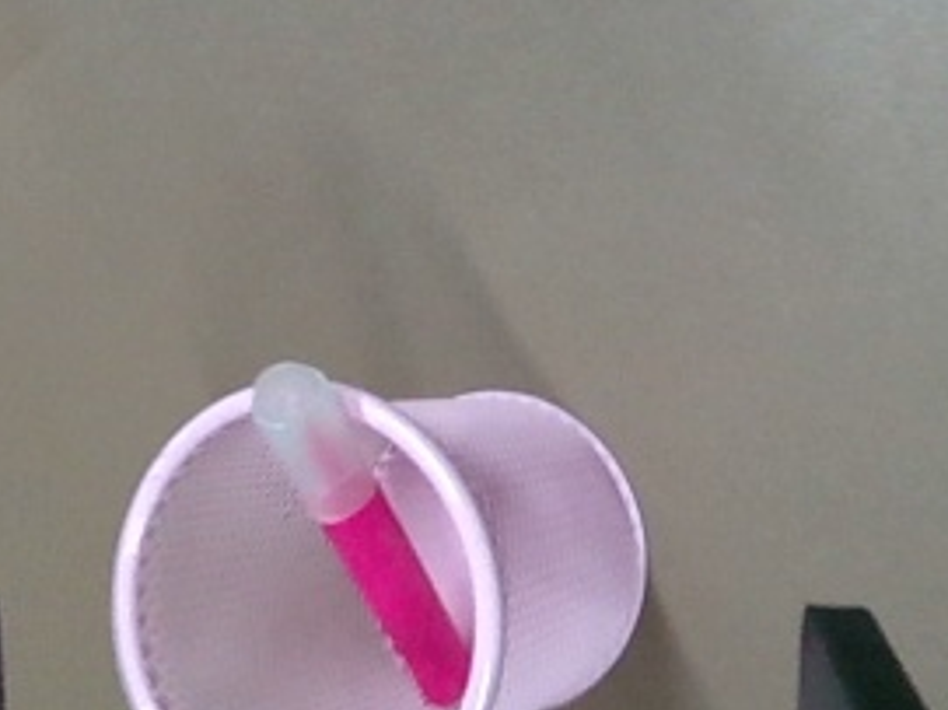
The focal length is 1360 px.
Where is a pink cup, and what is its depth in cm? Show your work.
Pixel: (271, 690)
Edge pixels: (113, 619), (634, 619)
Size in the image = 634 − 113 = 521 px
Real size ≈ 12.2 cm
Depth = focal length × real size ÷ size in the image = 1360 × 12.2 ÷ 521 = 31.8 cm
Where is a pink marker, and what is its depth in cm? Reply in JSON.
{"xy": [330, 456], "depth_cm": 26.7}
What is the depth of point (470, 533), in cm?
25.3
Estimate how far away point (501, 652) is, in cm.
25.1
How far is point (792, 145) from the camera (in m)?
0.333
